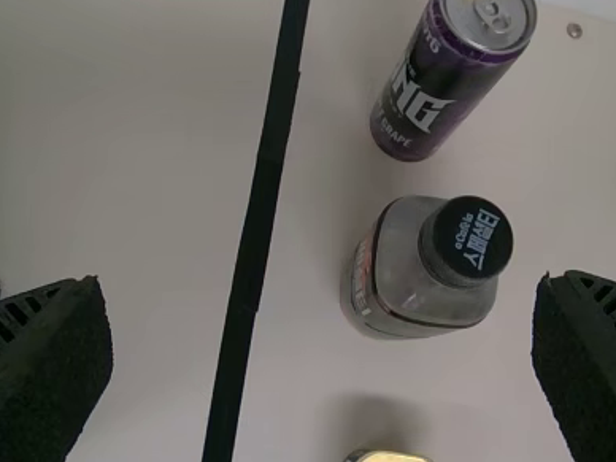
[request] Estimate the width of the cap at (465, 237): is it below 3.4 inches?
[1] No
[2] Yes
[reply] [2] Yes
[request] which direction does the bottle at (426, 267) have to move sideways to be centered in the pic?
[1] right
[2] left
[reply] [2] left
